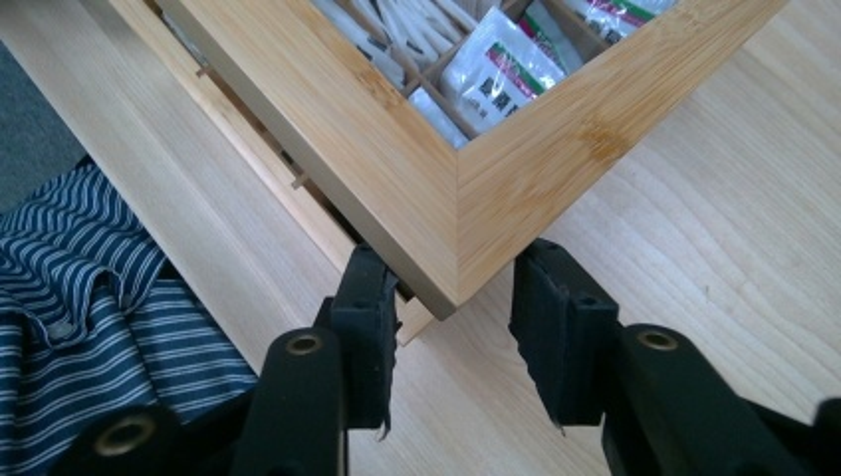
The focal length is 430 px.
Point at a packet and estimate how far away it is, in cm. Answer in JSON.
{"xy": [500, 72], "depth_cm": 18.7}
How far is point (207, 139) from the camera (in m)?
0.264
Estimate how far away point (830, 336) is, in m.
0.233
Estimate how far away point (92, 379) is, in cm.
23.9
